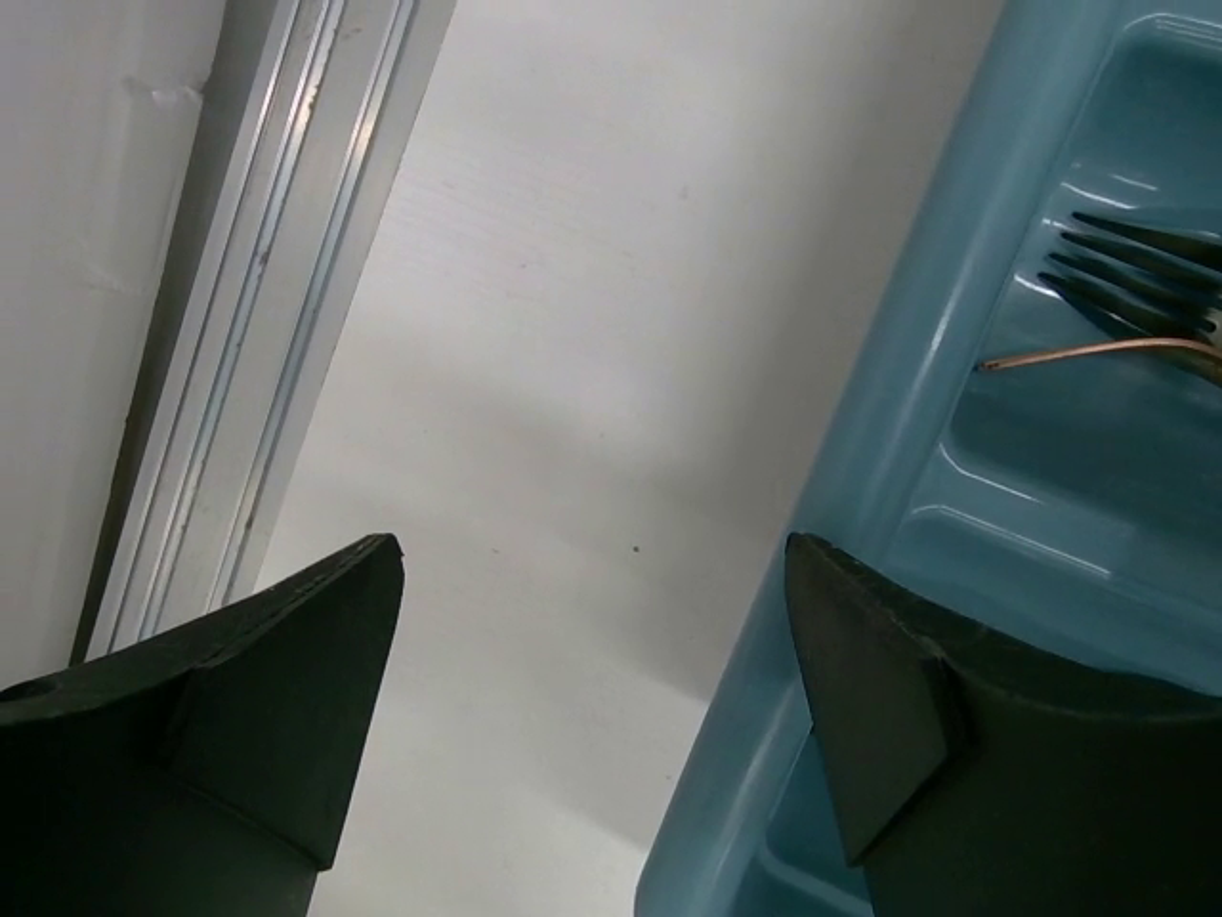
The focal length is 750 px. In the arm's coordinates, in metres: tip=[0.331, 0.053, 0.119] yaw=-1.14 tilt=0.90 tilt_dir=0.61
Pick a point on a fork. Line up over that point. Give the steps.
Fork: pixel (1138, 281)
Where the gripper would land: (670, 512)
Offset right in the picture ≈ 0.136 m
Offset up in the picture ≈ 0.066 m
Picture right, in the arm's axes = (cos(yaw), sin(yaw)) = (cos(-1.14), sin(-1.14)) = (0.418, -0.909)
Picture up, in the arm's axes = (-sin(yaw), cos(yaw)) = (0.909, 0.418)
Move = offset right * picture right + offset up * picture up = 0.136 * (0.418, -0.909) + 0.066 * (0.909, 0.418) = (0.117, -0.096) m
Target = tip + move = (0.331, 0.053) + (0.117, -0.096) = (0.448, -0.043) m
Distance to move = sqrt(0.117^2 + (-0.096)^2) = 0.151 m
Lined up already (within 0.02 m)? 0.151 >= 0.02, so no
